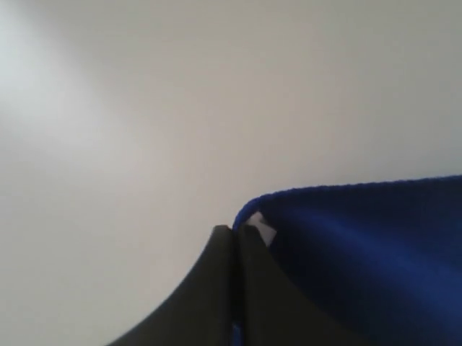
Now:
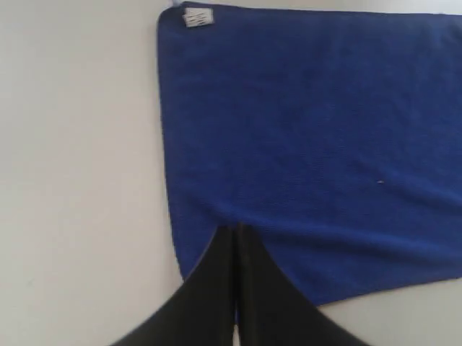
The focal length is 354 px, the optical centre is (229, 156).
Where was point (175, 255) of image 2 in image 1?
out of view
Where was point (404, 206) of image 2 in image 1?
out of view
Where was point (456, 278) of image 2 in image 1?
out of view
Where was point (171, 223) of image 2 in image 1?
out of view
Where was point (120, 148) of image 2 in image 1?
out of view
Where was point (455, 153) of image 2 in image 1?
out of view
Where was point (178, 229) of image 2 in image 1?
out of view
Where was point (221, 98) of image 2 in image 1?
out of view
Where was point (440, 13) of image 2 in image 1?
out of view
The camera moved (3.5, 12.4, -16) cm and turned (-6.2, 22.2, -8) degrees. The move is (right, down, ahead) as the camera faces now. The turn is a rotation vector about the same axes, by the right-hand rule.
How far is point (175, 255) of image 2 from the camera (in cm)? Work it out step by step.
Same point in image 1: out of view, so can't triangulate
Depth ≈ 28.4 cm
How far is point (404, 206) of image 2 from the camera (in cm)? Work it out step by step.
Same point in image 1: out of view, so can't triangulate
Depth ≈ 33.9 cm
